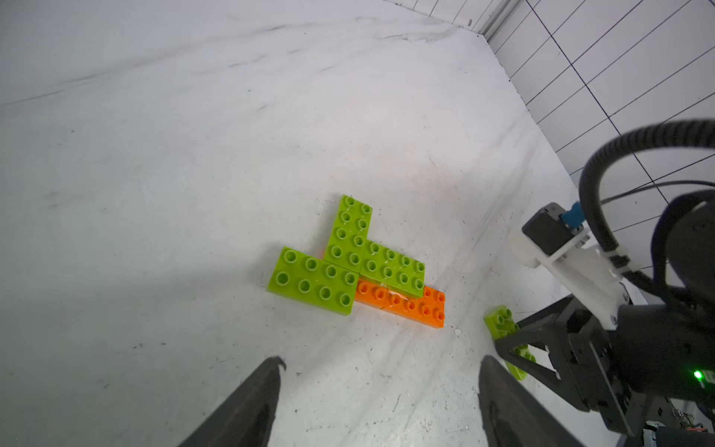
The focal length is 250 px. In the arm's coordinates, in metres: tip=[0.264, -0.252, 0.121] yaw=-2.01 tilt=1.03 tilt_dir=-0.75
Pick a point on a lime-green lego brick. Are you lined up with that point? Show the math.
Lime-green lego brick: at (306, 280)
Where the gripper would land if lowered vertically: (299, 366)
Offset right in the image ≈ -0.007 m (measured parallel to the ground, though from here the point appears right of the landing spot)
Offset up in the image ≈ 0.051 m
Image right, in the arm's axes = (cos(yaw), sin(yaw)) = (cos(-2.01), sin(-2.01)) = (-0.425, -0.905)
Image up, in the arm's axes = (-sin(yaw), cos(yaw)) = (0.905, -0.425)
Move = offset right × image right + offset up × image up = -0.007 × (-0.425, -0.905) + 0.051 × (0.905, -0.425) = (0.049, -0.015) m
Goal = tip + move = (0.264, -0.252) + (0.049, -0.015) = (0.313, -0.267) m
Distance to move = √(0.049² + (-0.015)²) = 0.051 m
Lined up (within 0.02 m)? 0.051 ≥ 0.02, so no
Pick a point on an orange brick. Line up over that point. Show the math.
Orange brick: at (423, 309)
Where the gripper would land if lowered vertically: (299, 366)
Offset right in the image ≈ 0.101 m
Offset up in the image ≈ 0.042 m
Image right, in the arm's axes = (cos(yaw), sin(yaw)) = (cos(-2.01), sin(-2.01)) = (-0.425, -0.905)
Image up, in the arm's axes = (-sin(yaw), cos(yaw)) = (0.905, -0.425)
Move = offset right × image right + offset up × image up = 0.101 × (-0.425, -0.905) + 0.042 × (0.905, -0.425) = (-0.005, -0.109) m
Goal = tip + move = (0.264, -0.252) + (-0.005, -0.109) = (0.259, -0.361) m
Distance to move = √((-0.005)² + (-0.109)²) = 0.109 m
Lined up already (within 0.02 m)? 0.109 ≥ 0.02, so no
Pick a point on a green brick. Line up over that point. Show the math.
Green brick: at (391, 269)
Where the gripper would land if lowered vertically: (299, 366)
Offset right in the image ≈ 0.065 m
Offset up in the image ≈ 0.069 m
Image right, in the arm's axes = (cos(yaw), sin(yaw)) = (cos(-2.01), sin(-2.01)) = (-0.425, -0.905)
Image up, in the arm's axes = (-sin(yaw), cos(yaw)) = (0.905, -0.425)
Move = offset right × image right + offset up × image up = 0.065 × (-0.425, -0.905) + 0.069 × (0.905, -0.425) = (0.035, -0.088) m
Goal = tip + move = (0.264, -0.252) + (0.035, -0.088) = (0.299, -0.340) m
Distance to move = √(0.035² + (-0.088)²) = 0.095 m
Lined up already (within 0.02 m)? 0.095 ≥ 0.02, so no
